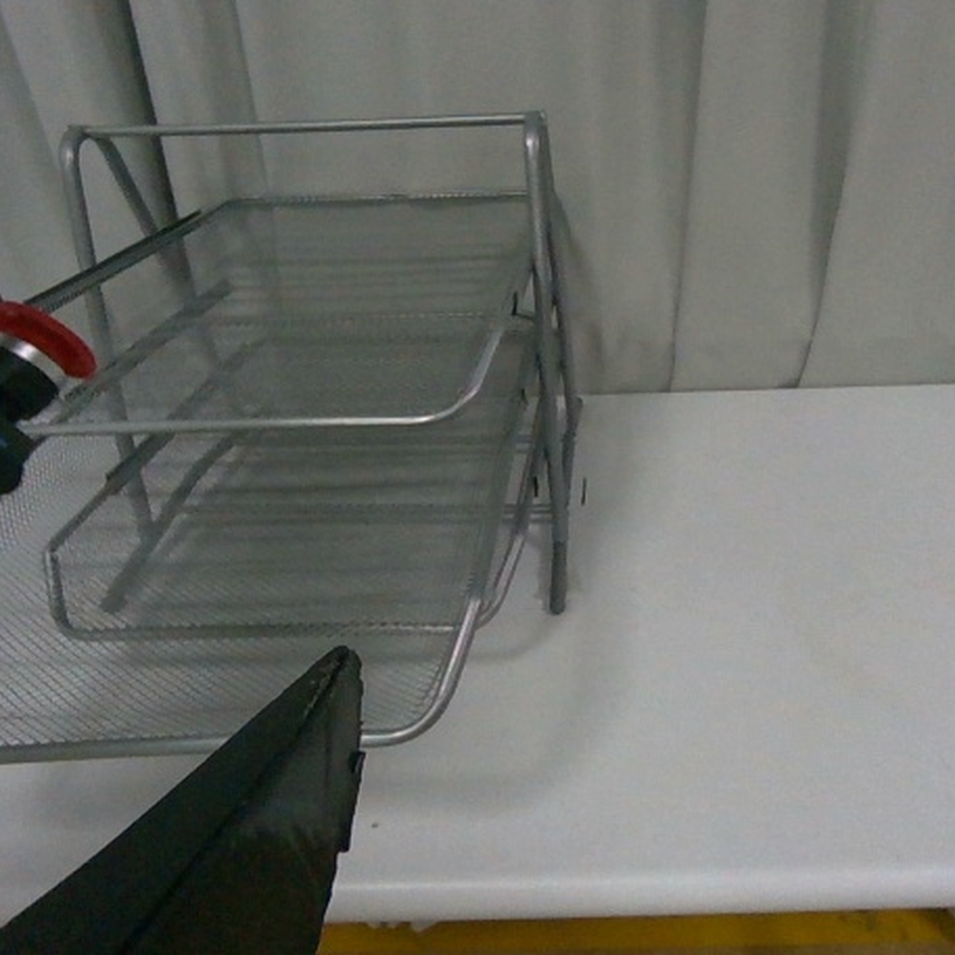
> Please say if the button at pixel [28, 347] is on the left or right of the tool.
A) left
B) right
A
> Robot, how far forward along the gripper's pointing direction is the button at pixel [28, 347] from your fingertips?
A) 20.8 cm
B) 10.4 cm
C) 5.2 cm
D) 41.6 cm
A
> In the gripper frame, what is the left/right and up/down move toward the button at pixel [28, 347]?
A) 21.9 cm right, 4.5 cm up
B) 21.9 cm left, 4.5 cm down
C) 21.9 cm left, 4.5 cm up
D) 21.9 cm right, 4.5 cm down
B
